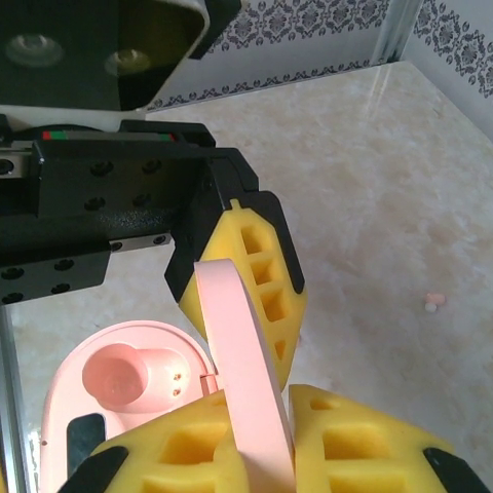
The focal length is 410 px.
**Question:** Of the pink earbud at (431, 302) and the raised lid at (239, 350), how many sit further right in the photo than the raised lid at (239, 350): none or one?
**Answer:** One.

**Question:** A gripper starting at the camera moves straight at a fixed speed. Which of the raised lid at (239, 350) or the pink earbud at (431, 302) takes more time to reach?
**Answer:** The pink earbud.

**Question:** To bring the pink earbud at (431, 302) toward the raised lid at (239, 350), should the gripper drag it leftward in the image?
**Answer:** Yes.

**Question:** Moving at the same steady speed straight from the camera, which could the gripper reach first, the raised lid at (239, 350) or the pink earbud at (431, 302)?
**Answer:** The raised lid.

